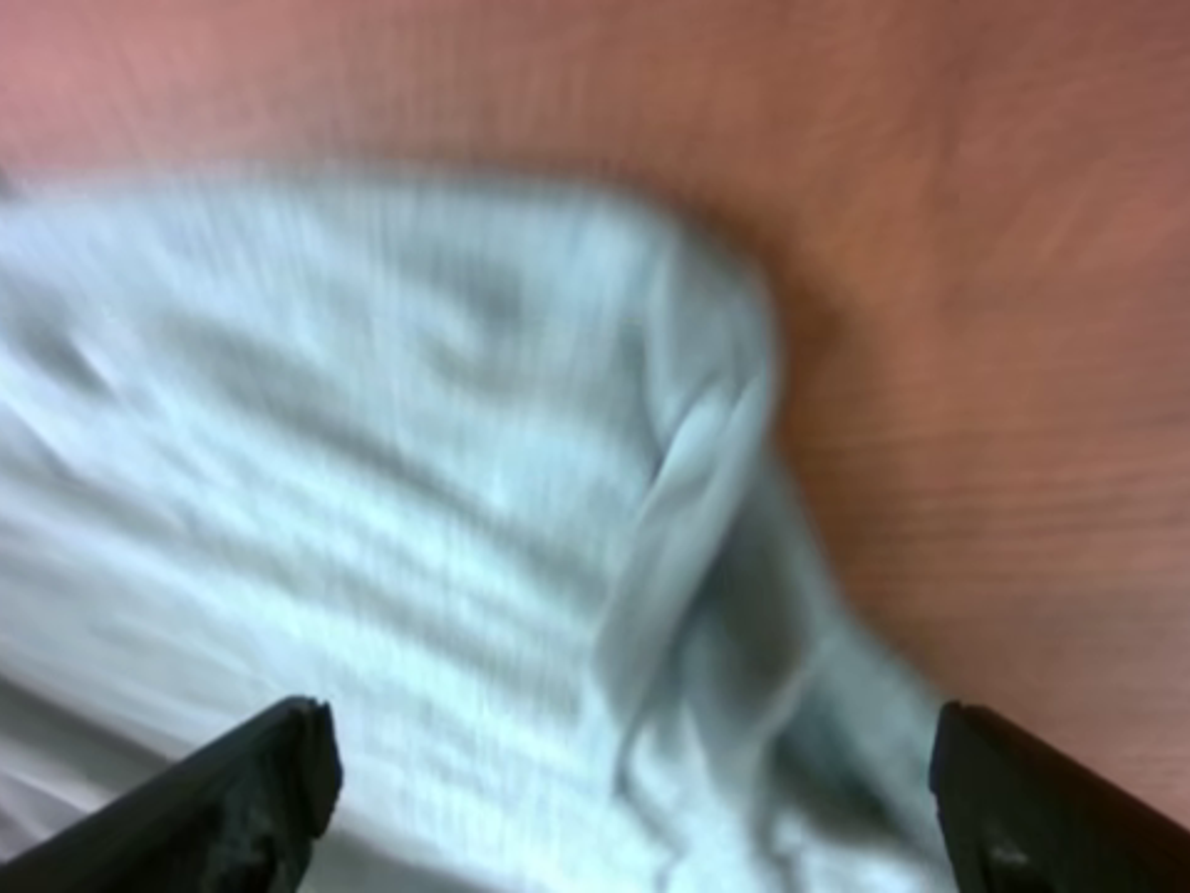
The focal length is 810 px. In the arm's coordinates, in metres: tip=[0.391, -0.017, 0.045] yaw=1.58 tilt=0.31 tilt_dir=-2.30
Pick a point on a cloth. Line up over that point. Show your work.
Cloth: pixel (308, 432)
Spot straight below the gripper: (702, 579)
Offset right in the picture ≈ -0.084 m
Offset up in the picture ≈ 0.021 m
Picture right, in the arm's axes = (cos(yaw), sin(yaw)) = (cos(1.58), sin(1.58)) = (-0.009, 1.000)
Picture up, in the arm's axes = (-sin(yaw), cos(yaw)) = (-1.000, -0.009)
Move = offset right · picture right + offset up · picture up = -0.084 · (-0.009, 1.000) + 0.021 · (-1.000, -0.009) = (-0.020, -0.084) m
New position = tip + move = (0.391, -0.017) + (-0.020, -0.084) = (0.371, -0.101) m
Distance to move = √((-0.020)² + (-0.084)²) = 0.086 m
Lined up already (within 0.02 m)? 0.086 ≥ 0.02, so no
